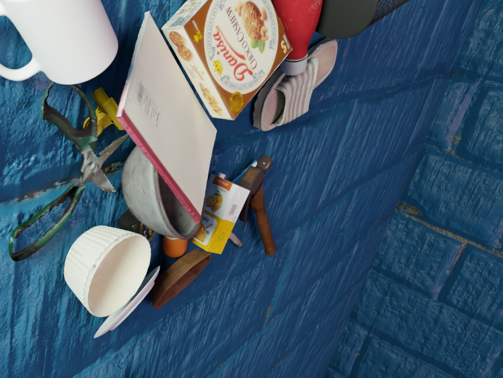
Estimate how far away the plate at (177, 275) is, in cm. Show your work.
Endpoints: (152, 304), (209, 253)
True size ≈ 12.6 cm
Apparent size = √((209 − 152)² + (304 − 253)²) = 76 px
Focal length ≈ 540 px
Distance = focal length × true size ÷ apparent size = 540 × 12.6 ÷ 76 = 89.5 cm
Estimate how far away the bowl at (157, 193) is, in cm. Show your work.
Endpoints: (128, 156), (193, 237)
True size ≈ 13.1 cm
Apparent size = √((193 − 128)² + (237 − 156)²) = 104 px
Distance = focal length × true size ÷ apparent size = 540 × 13.1 ÷ 104 = 68.0 cm
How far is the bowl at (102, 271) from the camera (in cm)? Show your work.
Endpoints: (104, 225), (104, 317)
True size ≈ 11.7 cm
Apparent size = 317 − 225 = 92 px
Distance = focal length × true size ÷ apparent size = 540 × 11.7 ÷ 92 = 68.7 cm
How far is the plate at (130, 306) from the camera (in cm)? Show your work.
Endpoints: (160, 268), (94, 338)
True size ≈ 13.5 cm
Apparent size = √((160 − 94)² + (338 − 268)²) = 96 px
Distance = focal length × true size ÷ apparent size = 540 × 13.5 ÷ 96 = 75.9 cm
